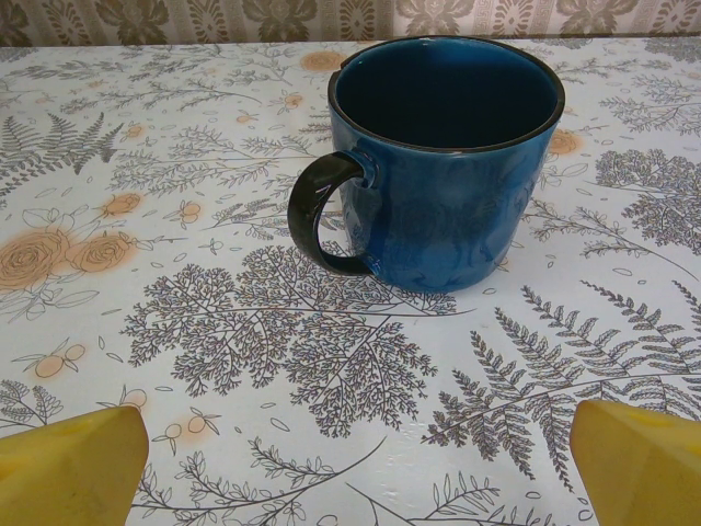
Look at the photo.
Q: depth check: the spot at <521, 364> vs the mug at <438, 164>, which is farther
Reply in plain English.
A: Of the spot at <521, 364> and the mug at <438, 164>, the camera is farther from the spot at <521, 364>.
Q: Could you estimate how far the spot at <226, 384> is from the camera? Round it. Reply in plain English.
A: The distance from the camera to the spot at <226, 384> is 0.18m.
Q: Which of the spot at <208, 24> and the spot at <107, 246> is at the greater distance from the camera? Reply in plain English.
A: Between the spot at <208, 24> and the spot at <107, 246>, the one lying at greater depth is the spot at <208, 24>.
